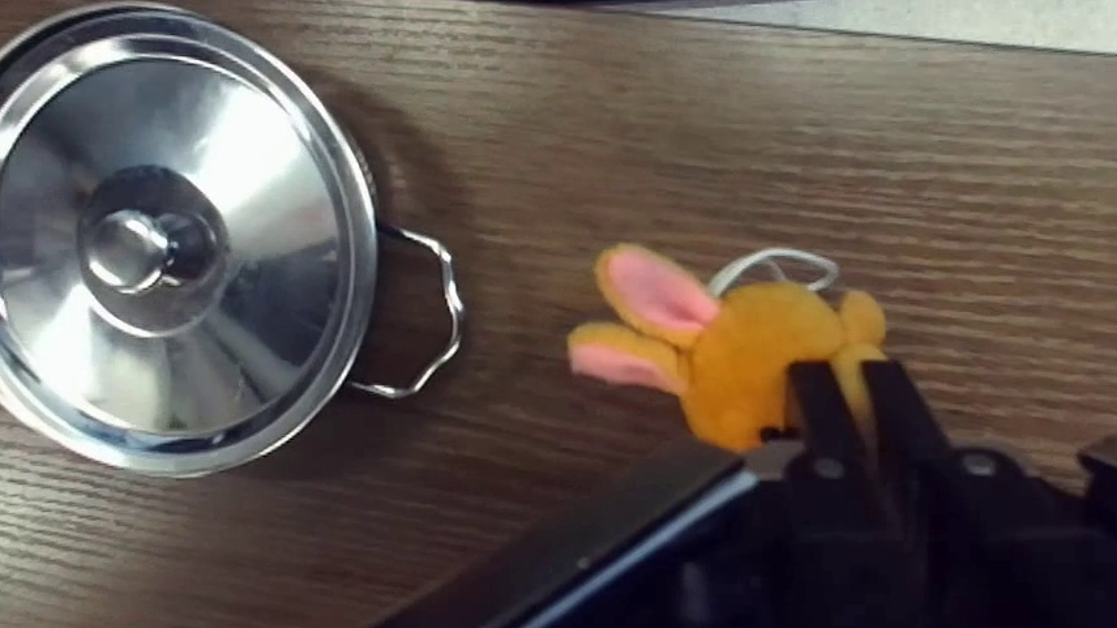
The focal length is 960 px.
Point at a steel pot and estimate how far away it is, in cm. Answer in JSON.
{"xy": [150, 242], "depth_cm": 20.1}
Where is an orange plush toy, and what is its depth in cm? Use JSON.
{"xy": [713, 340], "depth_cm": 17.8}
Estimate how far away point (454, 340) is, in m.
0.220
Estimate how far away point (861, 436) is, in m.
0.147
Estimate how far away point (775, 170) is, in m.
0.222
